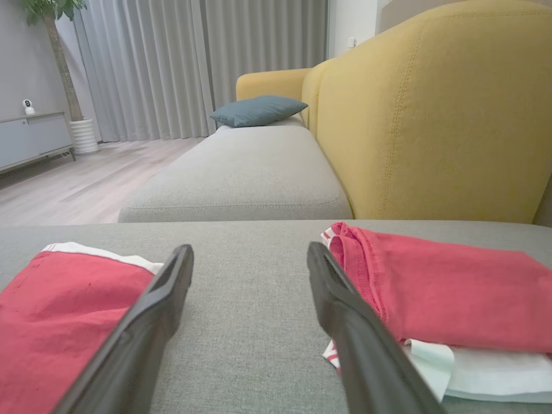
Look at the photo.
Prompt: Say whether pixel (x=280, y=89) is located less than 160 centimetres from the camera that shot this.
A: Yes
B: No
Response: B

Prompt: Please tell me the depth of the folded red garment @ (x=34, y=328) as seen from the camera.
A: 8.5 centimetres
B: 16.9 centimetres
Response: B

Prompt: Out of pixel (x=54, y=122) and the blue pillow @ (x=257, y=109), which one is the farther away?
A: pixel (x=54, y=122)
B: the blue pillow @ (x=257, y=109)
Response: A

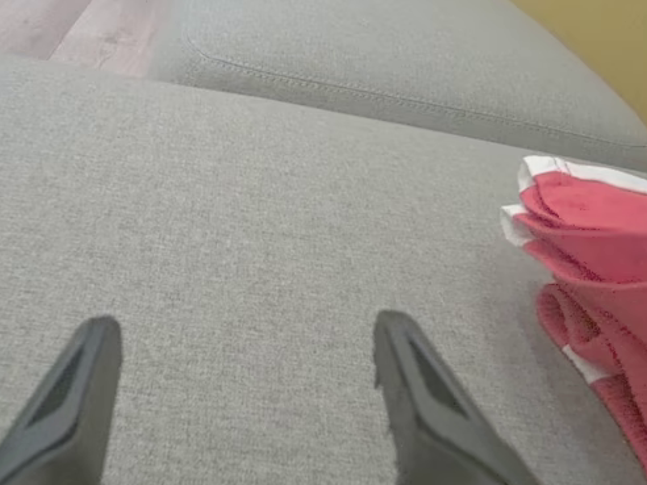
Prompt: Say whether pixel (x=421, y=415) is located less than 4 centimetres from the camera that shot this.
A: No
B: Yes
Response: A

Prompt: Please tell me the depth of pixel (x=383, y=40) as seen from the camera.
A: 108.1 centimetres
B: 70.8 centimetres
Response: B

Prompt: Out of pixel (x=320, y=483) and pixel (x=599, y=275), which one is the farther away?
A: pixel (x=320, y=483)
B: pixel (x=599, y=275)
Response: B

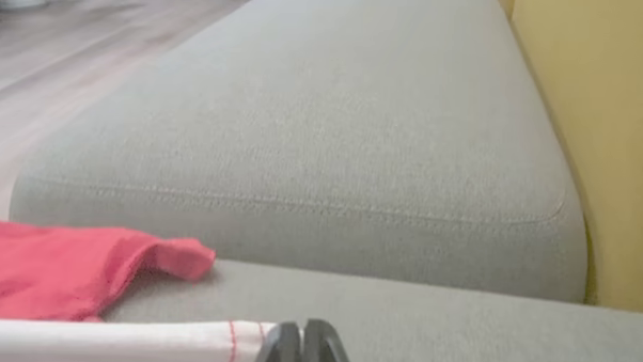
Prompt: Say whether pixel (x=620, y=53) is located less than 40 centimetres from the camera that shot this.
A: Yes
B: No
Response: B

Prompt: Please tell me the depth of pixel (x=193, y=87) as seen from the camera.
A: 62.0 centimetres
B: 117.7 centimetres
Response: A

Prompt: Out of pixel (x=174, y=216) and pixel (x=64, y=1), which one is the farther away?
A: pixel (x=174, y=216)
B: pixel (x=64, y=1)
Response: B

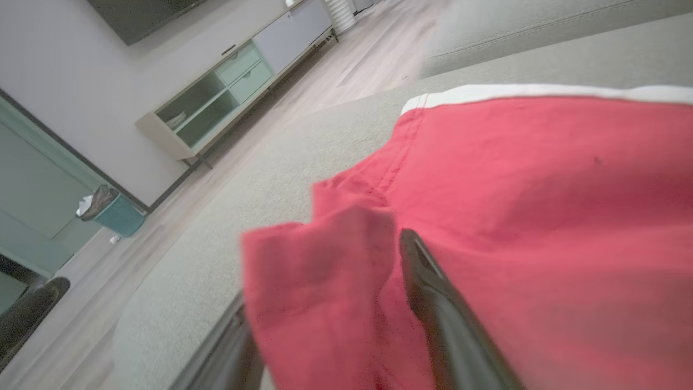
Prompt: Say whether the garment @ (x=517, y=190) is located less than 20 centimetres from the camera that shot this.
A: Yes
B: No
Response: A

Prompt: Please tell me the depth of pixel (x=489, y=157) as seen from the camera.
A: 5.4 centimetres
B: 11.4 centimetres
C: 23.9 centimetres
Response: B

Prompt: Out of pixel (x=384, y=102) and pixel (x=97, y=88), which one is the farther away?
A: pixel (x=97, y=88)
B: pixel (x=384, y=102)
Response: A

